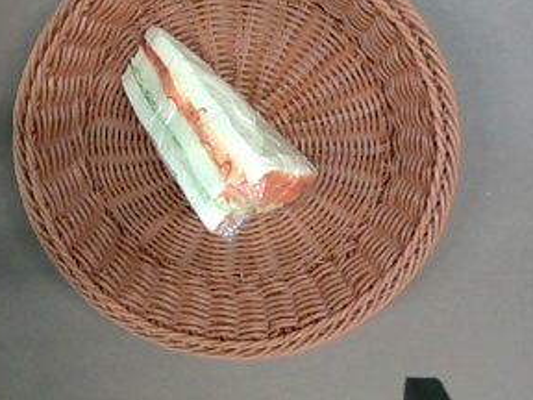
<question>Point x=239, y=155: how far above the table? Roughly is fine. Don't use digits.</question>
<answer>one hundred twenty-one millimetres</answer>
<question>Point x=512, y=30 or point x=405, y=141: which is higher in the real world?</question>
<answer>point x=405, y=141</answer>
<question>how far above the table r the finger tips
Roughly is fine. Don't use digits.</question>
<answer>three hundred sixty-eight millimetres</answer>
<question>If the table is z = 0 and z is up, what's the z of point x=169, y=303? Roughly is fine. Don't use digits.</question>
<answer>thirty-three millimetres</answer>
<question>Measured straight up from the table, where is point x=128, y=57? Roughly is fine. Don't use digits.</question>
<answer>sixteen millimetres</answer>
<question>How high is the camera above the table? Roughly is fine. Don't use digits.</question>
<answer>five hundred fourteen millimetres</answer>
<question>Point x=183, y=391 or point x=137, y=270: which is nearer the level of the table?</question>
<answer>point x=183, y=391</answer>
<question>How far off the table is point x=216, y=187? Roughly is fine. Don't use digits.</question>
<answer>one hundred twenty-six millimetres</answer>
